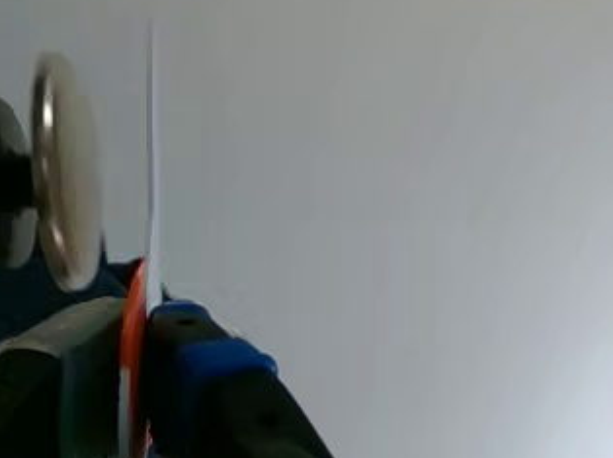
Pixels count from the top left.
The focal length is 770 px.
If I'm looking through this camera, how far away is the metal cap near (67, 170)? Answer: About 156 mm.
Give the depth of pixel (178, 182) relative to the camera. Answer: About 1038 mm.
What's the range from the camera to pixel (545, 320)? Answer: About 1230 mm.
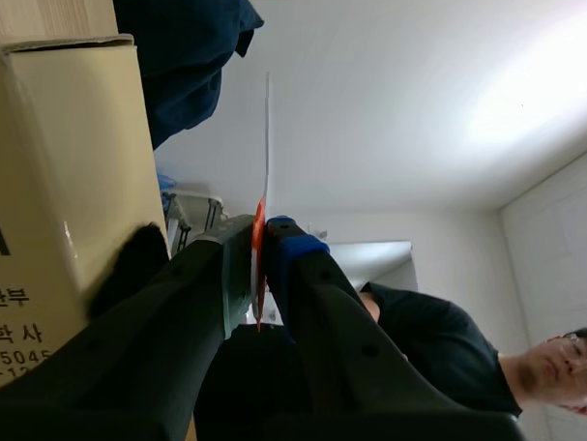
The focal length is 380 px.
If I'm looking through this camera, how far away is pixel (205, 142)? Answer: About 1727 mm.
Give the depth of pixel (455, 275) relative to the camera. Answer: About 2477 mm.
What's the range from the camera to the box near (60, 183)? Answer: About 118 mm.
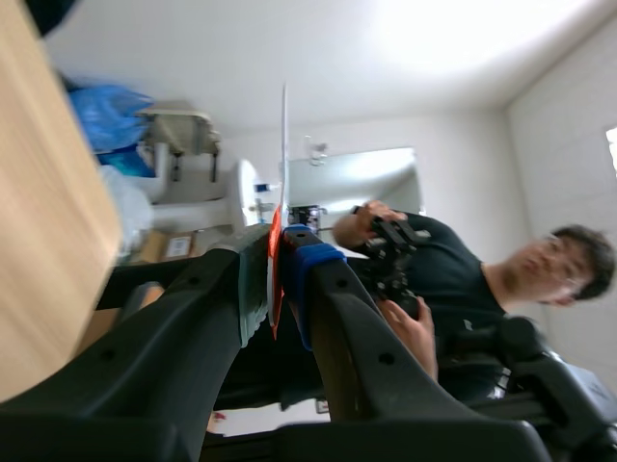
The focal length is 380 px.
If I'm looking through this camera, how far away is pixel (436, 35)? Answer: About 1614 mm.
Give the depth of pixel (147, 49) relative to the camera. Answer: About 1502 mm.
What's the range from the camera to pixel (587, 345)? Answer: About 2043 mm.
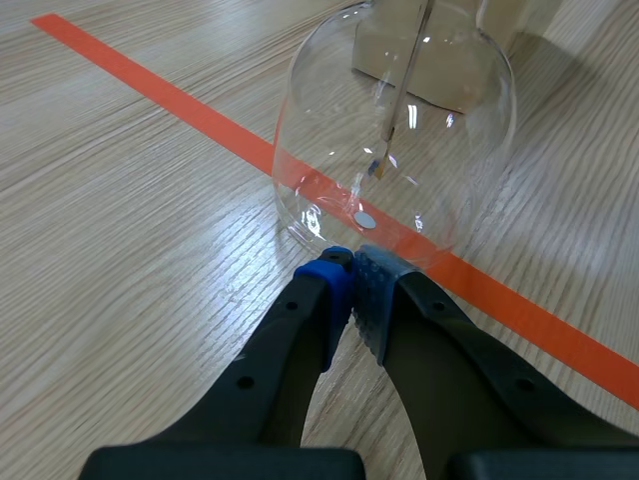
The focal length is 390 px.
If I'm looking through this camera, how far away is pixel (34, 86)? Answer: About 240 mm.
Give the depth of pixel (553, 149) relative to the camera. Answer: About 251 mm.
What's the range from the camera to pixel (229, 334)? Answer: About 157 mm.
